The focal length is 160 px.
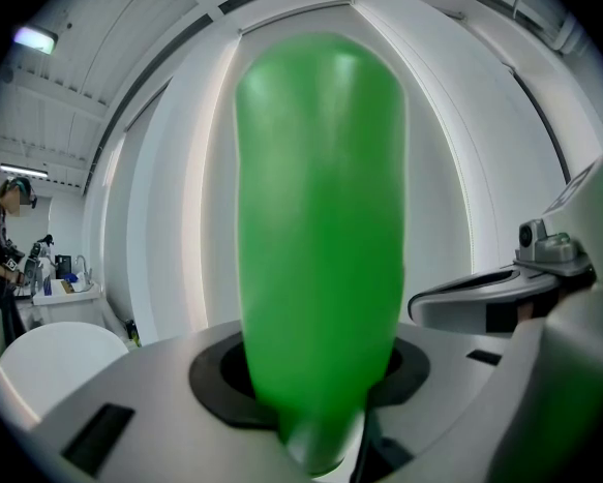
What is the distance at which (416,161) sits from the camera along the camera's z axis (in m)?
0.281

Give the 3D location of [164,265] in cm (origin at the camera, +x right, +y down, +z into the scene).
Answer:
(-38.6, 6.9, 36.1)

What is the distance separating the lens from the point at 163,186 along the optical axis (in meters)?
0.360

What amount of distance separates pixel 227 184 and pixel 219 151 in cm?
14.5

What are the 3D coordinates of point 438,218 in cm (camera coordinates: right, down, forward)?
(29.1, -4.7, 26.6)

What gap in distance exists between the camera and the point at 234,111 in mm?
454

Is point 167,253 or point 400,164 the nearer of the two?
point 400,164

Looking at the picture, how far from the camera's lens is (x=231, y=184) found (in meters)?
0.433

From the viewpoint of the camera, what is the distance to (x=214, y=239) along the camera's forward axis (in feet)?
1.461

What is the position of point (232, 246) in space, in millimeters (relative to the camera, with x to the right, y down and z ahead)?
(-197, 15, 424)

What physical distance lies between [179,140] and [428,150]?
72.3 cm

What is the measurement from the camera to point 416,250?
28.3 centimetres

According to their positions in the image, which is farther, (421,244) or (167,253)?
(167,253)

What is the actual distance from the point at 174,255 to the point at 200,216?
15.3cm

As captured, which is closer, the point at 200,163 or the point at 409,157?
the point at 409,157

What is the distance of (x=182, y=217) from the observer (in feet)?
1.368

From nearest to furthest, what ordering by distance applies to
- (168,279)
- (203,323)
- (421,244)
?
(421,244) < (168,279) < (203,323)

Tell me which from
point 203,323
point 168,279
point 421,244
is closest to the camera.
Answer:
point 421,244

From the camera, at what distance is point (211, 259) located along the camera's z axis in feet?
1.469

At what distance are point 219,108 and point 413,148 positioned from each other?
713 millimetres

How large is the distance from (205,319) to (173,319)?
0.113 meters

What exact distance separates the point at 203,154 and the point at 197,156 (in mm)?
30

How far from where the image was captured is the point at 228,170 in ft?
1.446
